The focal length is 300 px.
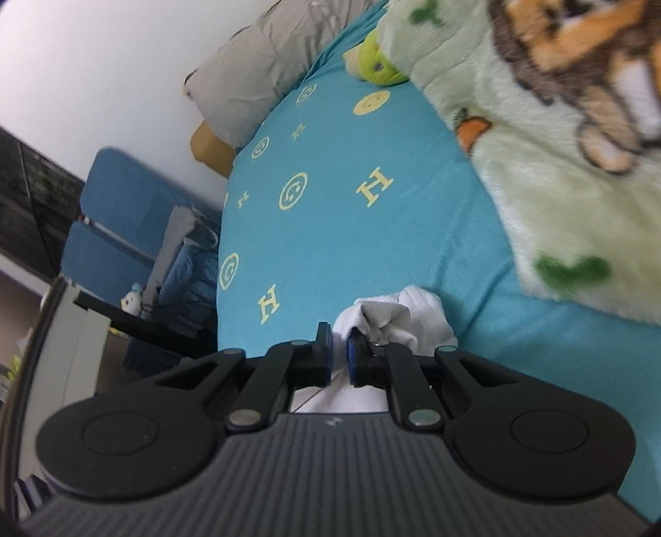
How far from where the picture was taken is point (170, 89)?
0.922 m

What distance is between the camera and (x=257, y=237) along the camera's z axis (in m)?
0.536

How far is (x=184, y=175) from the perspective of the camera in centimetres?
115.9

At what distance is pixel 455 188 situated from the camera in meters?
0.262

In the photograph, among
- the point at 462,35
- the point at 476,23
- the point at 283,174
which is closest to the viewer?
the point at 476,23

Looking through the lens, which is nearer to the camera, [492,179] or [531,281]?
[531,281]

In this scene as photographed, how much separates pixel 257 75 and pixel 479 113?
807 mm

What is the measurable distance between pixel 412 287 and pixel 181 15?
1210 millimetres

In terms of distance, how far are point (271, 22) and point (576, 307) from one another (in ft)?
3.410

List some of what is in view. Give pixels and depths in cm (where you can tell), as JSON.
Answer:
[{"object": "white garment", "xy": [397, 318]}, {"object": "bedspread", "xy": [351, 248], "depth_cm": 32.9}, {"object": "fleece blanket", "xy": [537, 124], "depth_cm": 18.0}]

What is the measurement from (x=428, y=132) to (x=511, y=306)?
23.4 cm

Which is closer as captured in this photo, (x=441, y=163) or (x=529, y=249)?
(x=529, y=249)

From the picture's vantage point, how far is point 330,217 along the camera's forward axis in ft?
1.278

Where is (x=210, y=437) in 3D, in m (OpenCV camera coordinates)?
(-0.024, 0.035, 0.048)

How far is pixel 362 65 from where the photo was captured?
0.458m

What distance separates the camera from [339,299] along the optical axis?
30.7 centimetres

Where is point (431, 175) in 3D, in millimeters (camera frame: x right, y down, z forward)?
(95, -78, 292)

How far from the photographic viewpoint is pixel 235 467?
0.136 feet
